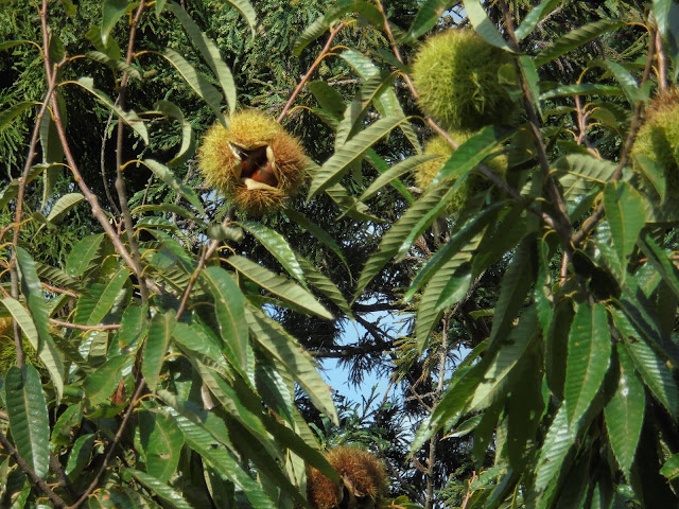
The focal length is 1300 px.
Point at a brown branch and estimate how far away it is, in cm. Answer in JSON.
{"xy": [625, 151], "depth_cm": 90.9}
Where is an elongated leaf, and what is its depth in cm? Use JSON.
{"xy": [40, 320], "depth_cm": 97.0}
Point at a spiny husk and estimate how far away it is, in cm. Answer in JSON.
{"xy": [248, 141], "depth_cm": 107.1}
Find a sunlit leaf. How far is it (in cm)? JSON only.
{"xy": [29, 417], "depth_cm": 99.6}
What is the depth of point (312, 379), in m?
1.011
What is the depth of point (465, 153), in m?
0.898
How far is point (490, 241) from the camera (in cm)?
98.9
